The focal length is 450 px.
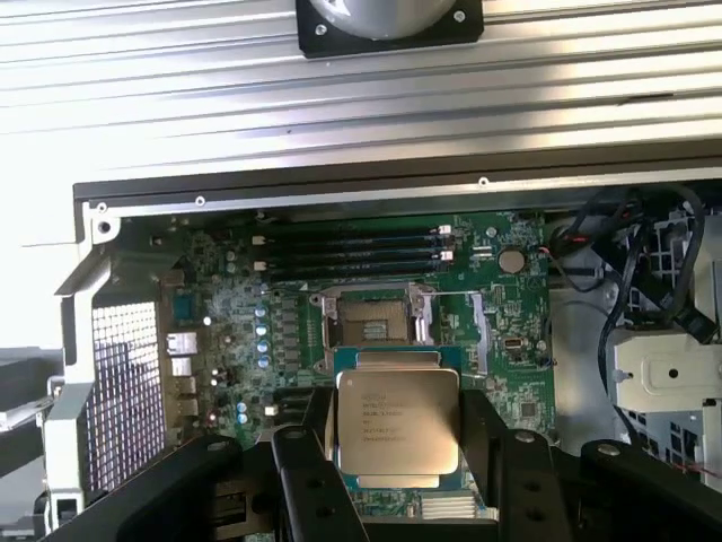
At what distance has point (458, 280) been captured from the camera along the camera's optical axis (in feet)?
1.185

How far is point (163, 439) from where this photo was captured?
1.093 ft

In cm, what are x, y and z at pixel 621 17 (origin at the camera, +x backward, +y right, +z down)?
(-37.4, 22.2, -22.0)

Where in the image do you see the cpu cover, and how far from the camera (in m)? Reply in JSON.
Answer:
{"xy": [388, 359], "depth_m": 0.148}

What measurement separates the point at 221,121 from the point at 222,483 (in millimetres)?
362

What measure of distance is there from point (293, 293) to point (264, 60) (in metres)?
0.208

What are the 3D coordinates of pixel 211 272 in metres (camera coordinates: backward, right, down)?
(-0.370, -0.124, -0.003)

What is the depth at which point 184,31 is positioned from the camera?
394 millimetres

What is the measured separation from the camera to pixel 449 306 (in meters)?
0.362

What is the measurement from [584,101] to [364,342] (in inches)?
10.96

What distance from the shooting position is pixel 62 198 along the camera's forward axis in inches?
8.50

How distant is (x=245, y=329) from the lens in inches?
14.49

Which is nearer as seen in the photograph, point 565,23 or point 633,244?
point 633,244

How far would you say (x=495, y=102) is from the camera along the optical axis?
0.383m

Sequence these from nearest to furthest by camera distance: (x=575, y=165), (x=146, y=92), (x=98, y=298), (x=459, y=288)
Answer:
(x=575, y=165), (x=98, y=298), (x=459, y=288), (x=146, y=92)

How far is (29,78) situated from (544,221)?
47.4cm

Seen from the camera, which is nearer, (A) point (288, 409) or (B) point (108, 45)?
(A) point (288, 409)

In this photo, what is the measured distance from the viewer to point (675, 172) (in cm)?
20.6
